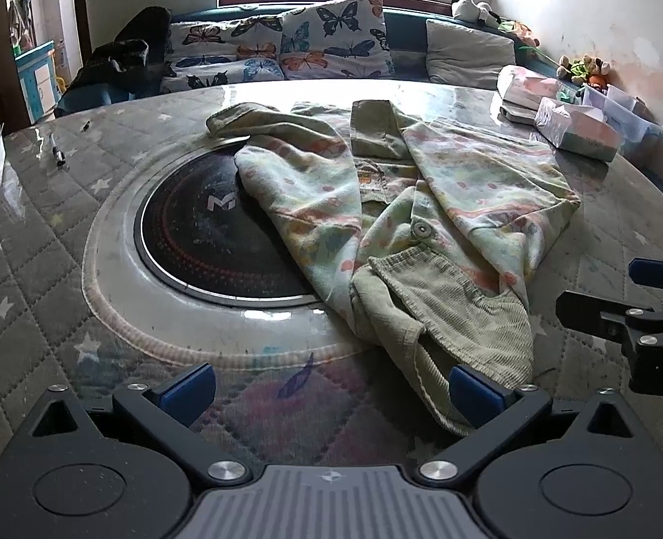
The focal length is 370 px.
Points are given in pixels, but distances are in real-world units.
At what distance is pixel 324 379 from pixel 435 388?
0.058 metres

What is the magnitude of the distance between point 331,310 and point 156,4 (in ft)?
7.091

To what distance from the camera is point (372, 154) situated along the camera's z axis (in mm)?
358

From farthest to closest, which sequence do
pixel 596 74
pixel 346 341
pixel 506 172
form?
pixel 596 74, pixel 506 172, pixel 346 341

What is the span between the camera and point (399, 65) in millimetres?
1804

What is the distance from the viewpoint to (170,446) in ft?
0.212

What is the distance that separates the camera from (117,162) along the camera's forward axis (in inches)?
13.58

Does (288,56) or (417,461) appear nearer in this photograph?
(417,461)

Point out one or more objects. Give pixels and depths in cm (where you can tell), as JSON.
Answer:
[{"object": "black hob", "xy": [197, 228], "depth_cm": 27.4}, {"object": "table", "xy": [13, 248]}, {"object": "jacket", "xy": [427, 208], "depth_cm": 28.2}]

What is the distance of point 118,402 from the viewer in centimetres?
7.9

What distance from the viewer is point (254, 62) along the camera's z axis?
5.060 ft

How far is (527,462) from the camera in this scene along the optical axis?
0.177ft

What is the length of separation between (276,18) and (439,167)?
5.632 feet

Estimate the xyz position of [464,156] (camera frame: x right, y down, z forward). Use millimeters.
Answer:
(134, -114, 337)

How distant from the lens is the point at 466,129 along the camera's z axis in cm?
43.0

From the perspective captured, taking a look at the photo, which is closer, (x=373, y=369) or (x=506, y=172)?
(x=373, y=369)

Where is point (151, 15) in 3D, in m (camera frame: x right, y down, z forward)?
(-0.907, -1.292, 1.338)

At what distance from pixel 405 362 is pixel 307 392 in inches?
2.05
